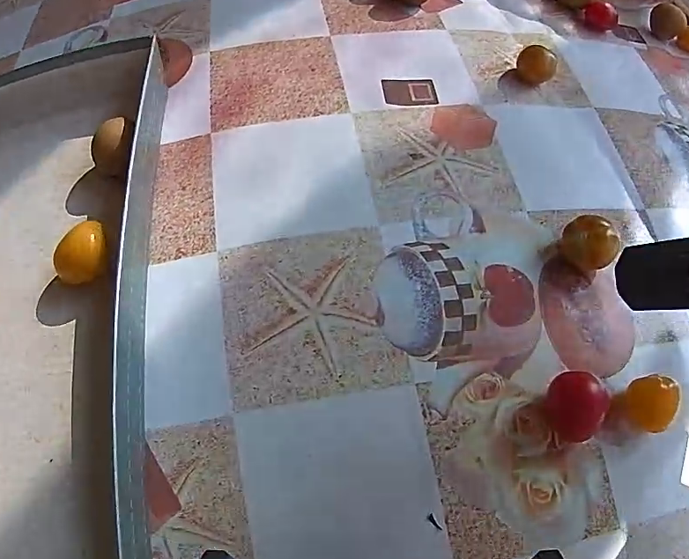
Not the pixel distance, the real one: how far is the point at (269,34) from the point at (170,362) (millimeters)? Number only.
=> 190
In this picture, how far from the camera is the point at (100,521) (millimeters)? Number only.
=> 157
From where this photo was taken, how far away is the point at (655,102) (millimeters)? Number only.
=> 268
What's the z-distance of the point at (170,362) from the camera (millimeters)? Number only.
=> 187
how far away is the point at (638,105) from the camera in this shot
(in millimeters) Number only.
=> 264
